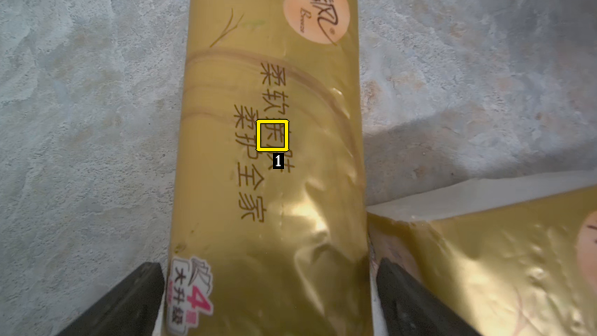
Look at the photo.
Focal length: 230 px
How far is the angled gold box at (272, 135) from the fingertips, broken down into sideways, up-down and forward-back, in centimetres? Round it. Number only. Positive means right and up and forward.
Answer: 0, 5, 2
